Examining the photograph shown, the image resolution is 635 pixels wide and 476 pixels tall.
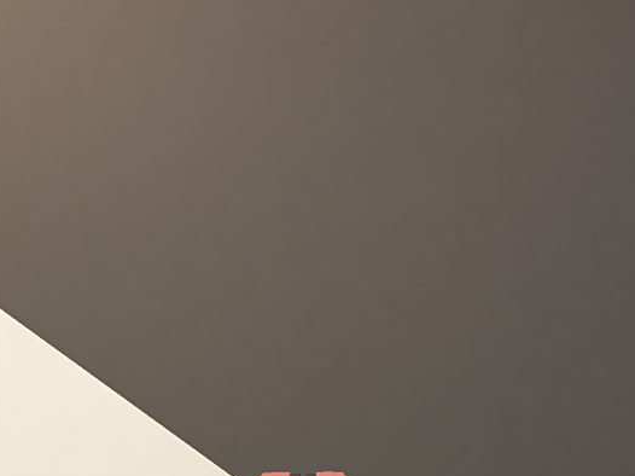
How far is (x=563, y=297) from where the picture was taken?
0.723 feet

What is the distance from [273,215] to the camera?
211 millimetres

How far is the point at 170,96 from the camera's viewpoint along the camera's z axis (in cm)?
20.1

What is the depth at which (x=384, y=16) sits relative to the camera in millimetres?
197

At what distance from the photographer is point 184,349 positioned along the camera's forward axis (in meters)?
0.221

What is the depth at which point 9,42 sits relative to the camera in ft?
0.643

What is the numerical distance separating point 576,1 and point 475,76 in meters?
0.042

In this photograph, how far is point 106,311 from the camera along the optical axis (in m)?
0.217

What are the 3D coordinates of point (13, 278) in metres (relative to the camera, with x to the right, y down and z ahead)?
(-0.112, 0.015, 0.214)

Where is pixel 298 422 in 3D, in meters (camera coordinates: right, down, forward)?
(-0.007, 0.071, 0.228)

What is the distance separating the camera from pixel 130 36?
0.645ft

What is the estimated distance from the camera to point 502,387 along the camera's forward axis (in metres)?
0.227

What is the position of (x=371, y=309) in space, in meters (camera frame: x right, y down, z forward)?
(0.020, 0.027, 0.219)

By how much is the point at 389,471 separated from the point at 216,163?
0.138m
